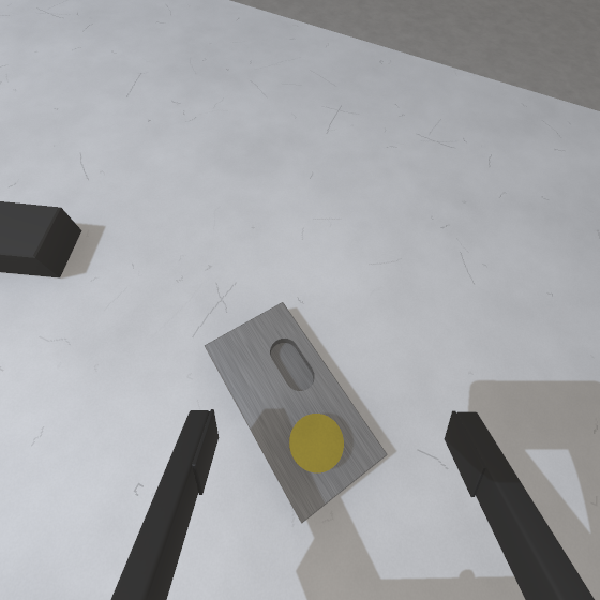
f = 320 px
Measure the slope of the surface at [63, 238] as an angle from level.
90 degrees
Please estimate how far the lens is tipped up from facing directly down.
26 degrees
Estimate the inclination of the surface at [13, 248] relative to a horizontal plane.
1 degree
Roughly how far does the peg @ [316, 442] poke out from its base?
9mm
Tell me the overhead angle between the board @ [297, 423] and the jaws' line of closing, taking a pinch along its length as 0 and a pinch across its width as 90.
56 degrees
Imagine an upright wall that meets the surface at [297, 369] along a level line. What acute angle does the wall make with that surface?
90 degrees
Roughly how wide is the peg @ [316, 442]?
23mm
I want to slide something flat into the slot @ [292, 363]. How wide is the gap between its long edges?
14mm
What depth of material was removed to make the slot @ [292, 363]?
7mm
